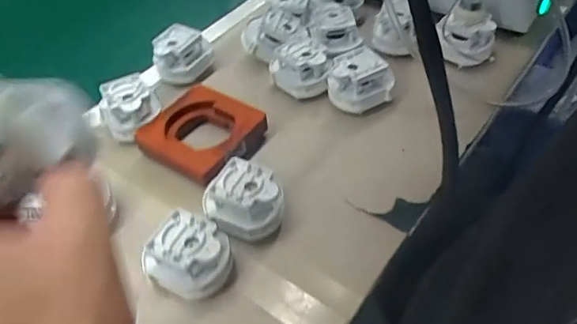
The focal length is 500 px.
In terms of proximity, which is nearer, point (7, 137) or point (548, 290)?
point (7, 137)

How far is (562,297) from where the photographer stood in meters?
0.27

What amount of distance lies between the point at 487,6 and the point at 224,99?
311mm

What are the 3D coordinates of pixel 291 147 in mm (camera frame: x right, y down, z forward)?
(3, -15, 525)

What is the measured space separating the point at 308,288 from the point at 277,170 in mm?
138

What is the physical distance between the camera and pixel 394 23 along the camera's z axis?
1.868 ft

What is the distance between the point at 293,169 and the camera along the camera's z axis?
501mm

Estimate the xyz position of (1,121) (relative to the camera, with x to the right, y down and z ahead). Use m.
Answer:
(-0.120, -0.017, 0.210)

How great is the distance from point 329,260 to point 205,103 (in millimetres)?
213

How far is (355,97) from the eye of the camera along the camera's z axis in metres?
0.53

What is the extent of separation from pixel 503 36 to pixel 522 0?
0.147 feet

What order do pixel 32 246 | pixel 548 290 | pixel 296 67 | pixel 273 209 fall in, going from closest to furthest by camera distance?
pixel 32 246, pixel 548 290, pixel 273 209, pixel 296 67

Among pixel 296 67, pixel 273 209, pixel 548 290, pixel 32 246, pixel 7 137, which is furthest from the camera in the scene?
pixel 296 67

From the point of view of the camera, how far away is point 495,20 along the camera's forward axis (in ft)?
1.90

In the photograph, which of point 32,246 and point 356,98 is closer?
point 32,246

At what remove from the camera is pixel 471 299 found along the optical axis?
0.32 metres

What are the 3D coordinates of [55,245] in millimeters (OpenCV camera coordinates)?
(-87, 31, 189)

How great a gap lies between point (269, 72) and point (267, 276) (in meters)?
0.25

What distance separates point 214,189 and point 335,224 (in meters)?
0.12

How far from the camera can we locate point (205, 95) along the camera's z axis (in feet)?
1.74

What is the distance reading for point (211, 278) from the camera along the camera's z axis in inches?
15.64

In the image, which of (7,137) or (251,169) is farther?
(251,169)

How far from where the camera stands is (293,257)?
17.02 inches
